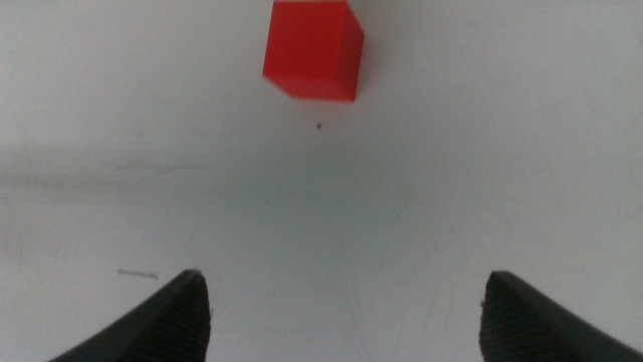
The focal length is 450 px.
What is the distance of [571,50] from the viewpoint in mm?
287

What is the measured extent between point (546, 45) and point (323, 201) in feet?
0.586

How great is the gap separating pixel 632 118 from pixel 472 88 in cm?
9.4

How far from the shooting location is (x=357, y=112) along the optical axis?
1.080 feet

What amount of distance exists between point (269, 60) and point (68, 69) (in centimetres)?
23.7

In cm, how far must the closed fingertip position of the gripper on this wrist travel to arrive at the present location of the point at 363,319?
20.5

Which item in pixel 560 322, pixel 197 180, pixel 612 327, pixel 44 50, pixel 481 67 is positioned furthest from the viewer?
pixel 44 50

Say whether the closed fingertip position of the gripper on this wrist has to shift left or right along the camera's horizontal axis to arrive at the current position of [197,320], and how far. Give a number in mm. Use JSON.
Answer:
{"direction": "left", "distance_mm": 36}

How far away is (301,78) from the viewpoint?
0.953ft

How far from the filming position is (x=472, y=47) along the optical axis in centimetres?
30.7

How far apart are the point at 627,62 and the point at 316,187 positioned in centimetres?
21.1

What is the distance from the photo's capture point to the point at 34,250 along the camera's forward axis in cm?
41.5

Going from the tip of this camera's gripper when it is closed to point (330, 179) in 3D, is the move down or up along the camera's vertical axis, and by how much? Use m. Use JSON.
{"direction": "up", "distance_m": 0.035}

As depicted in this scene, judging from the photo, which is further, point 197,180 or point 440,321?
point 197,180

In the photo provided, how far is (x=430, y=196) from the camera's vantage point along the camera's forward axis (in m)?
0.306

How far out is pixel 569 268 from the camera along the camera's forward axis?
0.275 meters

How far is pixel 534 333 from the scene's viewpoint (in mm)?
92

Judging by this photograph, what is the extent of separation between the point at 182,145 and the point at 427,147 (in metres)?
0.197

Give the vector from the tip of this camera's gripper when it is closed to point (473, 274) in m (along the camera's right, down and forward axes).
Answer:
(0.094, 0.026, 0.173)

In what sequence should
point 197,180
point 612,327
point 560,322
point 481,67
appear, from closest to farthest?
point 560,322 → point 612,327 → point 481,67 → point 197,180

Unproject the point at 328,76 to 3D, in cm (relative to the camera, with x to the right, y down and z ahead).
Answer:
(0.8, -6.6, 28.3)

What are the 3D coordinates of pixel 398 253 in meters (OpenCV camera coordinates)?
(0.057, 0.048, 0.309)

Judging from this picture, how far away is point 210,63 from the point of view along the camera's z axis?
37.4 centimetres

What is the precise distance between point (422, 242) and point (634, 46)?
0.176 meters

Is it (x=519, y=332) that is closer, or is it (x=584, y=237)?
(x=519, y=332)

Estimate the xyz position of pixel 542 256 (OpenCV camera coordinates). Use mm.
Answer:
(139, 45, 280)

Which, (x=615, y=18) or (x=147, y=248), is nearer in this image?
(x=615, y=18)
